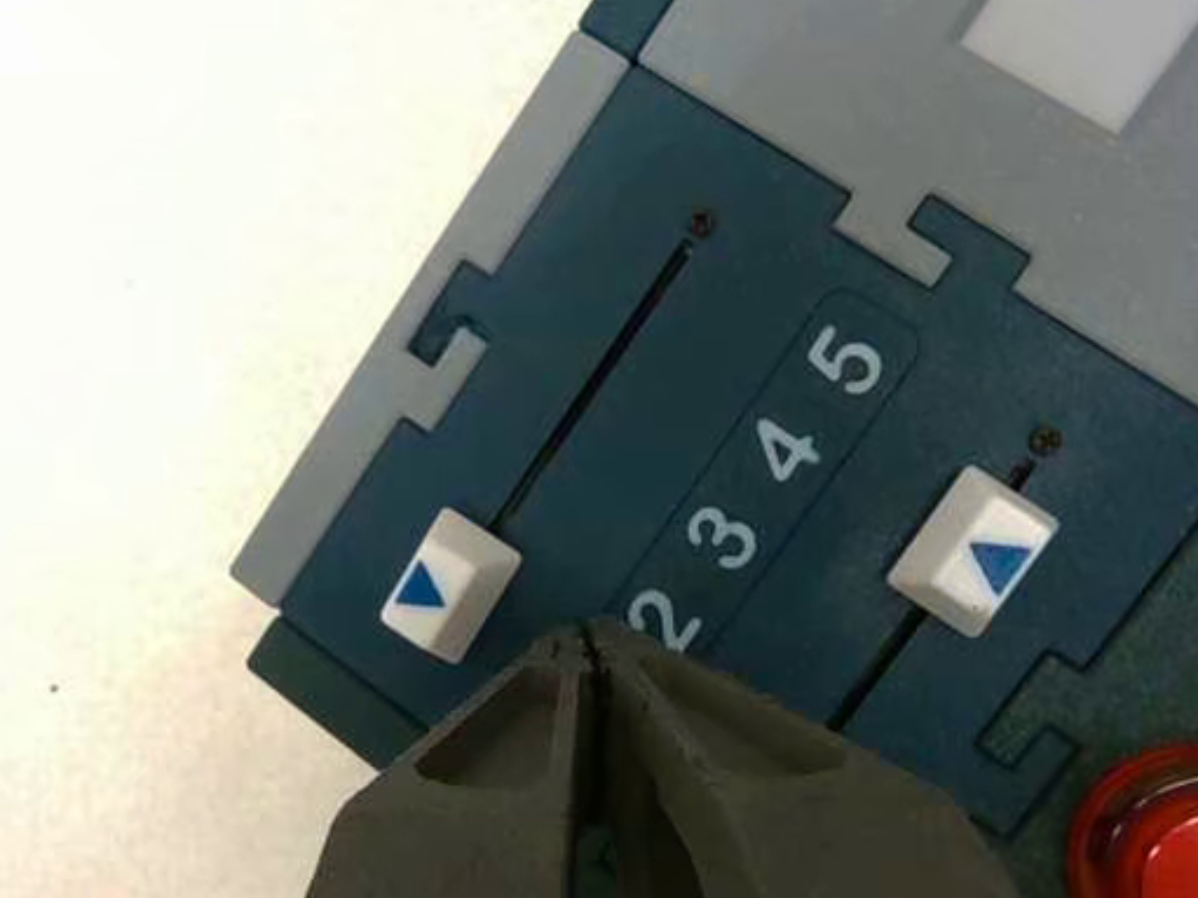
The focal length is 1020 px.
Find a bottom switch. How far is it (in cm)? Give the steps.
Pixel: (463, 566)
Opposite edges: (414, 644), (484, 530)
Span in pixels = √((484 − 414)² + (644 − 530)²) = 134 px
Actual span ≈ 1.9 cm
Depth = focal length × actual span ÷ span in pixels = 1020 × 1.9 ÷ 134 = 14.5 cm
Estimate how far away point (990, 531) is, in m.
0.13
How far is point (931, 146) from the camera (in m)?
0.14
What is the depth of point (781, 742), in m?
0.10
